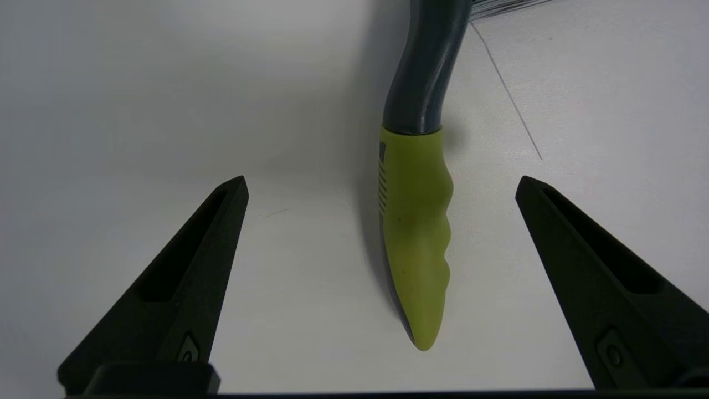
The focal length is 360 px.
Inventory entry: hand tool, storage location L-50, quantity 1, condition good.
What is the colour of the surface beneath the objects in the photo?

White or light grey

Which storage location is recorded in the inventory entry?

The recorded storage location is L-50.

How far does pixel [92, 178] lie from the point of view of this shot in centimetres? A rough figure will do.

16 cm.

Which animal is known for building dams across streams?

The beaver

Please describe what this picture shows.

The picture shows a brush-like or whisk-like tool with a green and dark grey handle lying on a pale surface, with two dark gripper fingers at either side.

What's the depth of pixel [87, 116] in this frame in centimetres? A rough figure will do.

15 cm.

hey which is further back, the green handle located at [415, 233] or pixel [367, 368]

Pixel [367, 368].

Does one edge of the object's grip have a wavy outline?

Yes, one edge of the grip has a wavy outline.

What is the distance between the camera and pixel [378, 317] in centimetres? A rough figure will do.

19 cm.

